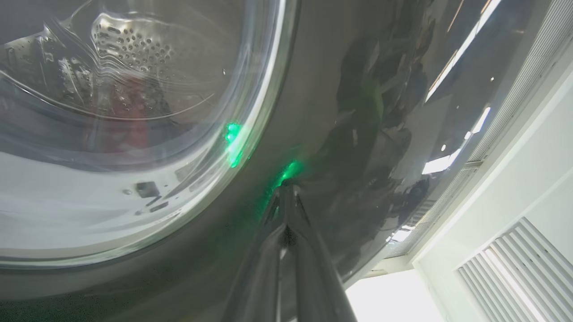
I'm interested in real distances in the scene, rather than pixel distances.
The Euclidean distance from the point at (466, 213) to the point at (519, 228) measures 0.4 m.
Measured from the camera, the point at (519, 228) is 1.7 m away.
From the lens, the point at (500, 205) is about 1.8 m away.
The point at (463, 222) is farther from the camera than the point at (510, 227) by 0.3 m.
